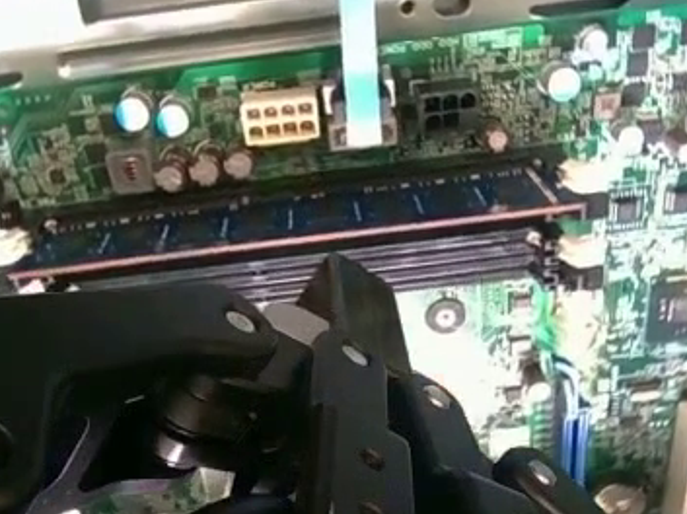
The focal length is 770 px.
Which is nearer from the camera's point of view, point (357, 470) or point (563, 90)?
point (357, 470)

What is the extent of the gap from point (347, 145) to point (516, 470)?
94mm

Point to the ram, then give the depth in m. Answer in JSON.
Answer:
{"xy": [287, 222], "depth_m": 0.186}

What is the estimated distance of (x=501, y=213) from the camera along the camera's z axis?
18.0 cm

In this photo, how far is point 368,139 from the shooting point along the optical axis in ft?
0.59

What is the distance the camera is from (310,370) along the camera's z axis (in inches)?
4.40

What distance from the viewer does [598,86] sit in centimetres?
20.3

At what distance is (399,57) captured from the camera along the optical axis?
0.644ft

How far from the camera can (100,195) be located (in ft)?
0.67

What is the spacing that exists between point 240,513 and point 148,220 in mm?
123

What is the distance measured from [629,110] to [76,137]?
0.471ft

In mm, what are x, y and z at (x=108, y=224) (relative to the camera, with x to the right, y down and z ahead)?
(-60, -8, 196)

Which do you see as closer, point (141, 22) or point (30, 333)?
point (30, 333)

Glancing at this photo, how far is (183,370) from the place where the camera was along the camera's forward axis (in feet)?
0.33

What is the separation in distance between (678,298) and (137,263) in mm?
157

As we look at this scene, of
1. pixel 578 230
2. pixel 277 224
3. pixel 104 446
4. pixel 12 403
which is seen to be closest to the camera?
pixel 12 403

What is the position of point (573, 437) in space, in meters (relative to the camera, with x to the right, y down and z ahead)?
(0.073, 0.057, 0.241)

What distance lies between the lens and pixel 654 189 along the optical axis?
8.53 inches
